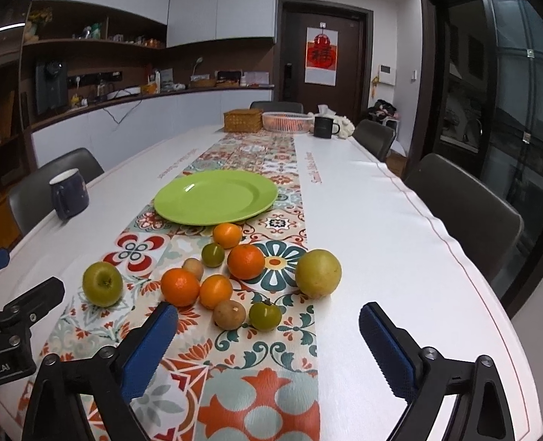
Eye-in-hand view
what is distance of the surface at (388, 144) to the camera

Approximately 76.4 centimetres.

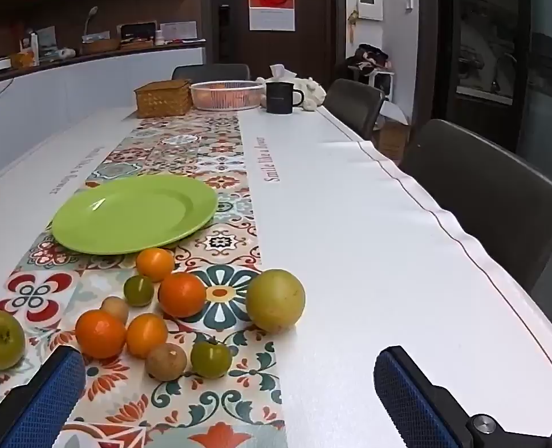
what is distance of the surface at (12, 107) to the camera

Approximately 125.2 centimetres.

